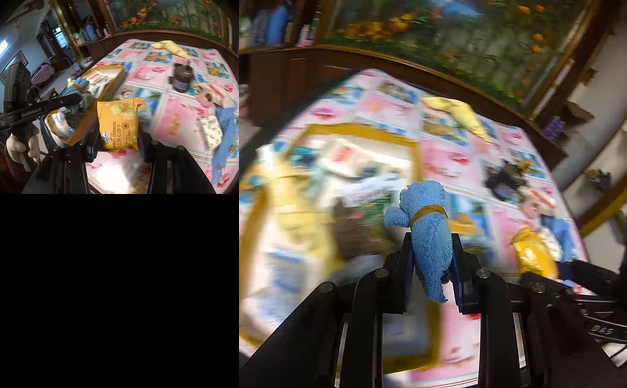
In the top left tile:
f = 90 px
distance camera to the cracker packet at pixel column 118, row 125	99 mm
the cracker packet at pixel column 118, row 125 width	44 mm
